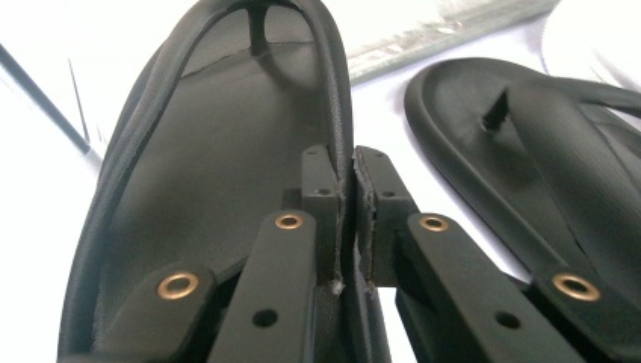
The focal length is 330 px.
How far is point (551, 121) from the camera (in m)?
0.14
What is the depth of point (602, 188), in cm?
12.1
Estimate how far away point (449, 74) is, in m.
0.21
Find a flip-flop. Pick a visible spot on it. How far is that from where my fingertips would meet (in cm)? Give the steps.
Where the fingertips would meet: at (350, 200), depth ≈ 11.2 cm
Flip-flop: at (535, 153), depth ≈ 14.0 cm
Forward = object depth − fingertip depth = 14.0 − 11.2 = 2.8 cm
Right of the fingertips ≈ 8.3 cm
Down from the fingertips ≈ -1.8 cm
Total distance = √(forward² + right² + down²) = √(2.8² + 8.3² + (-1.8)²) = 8.9 cm
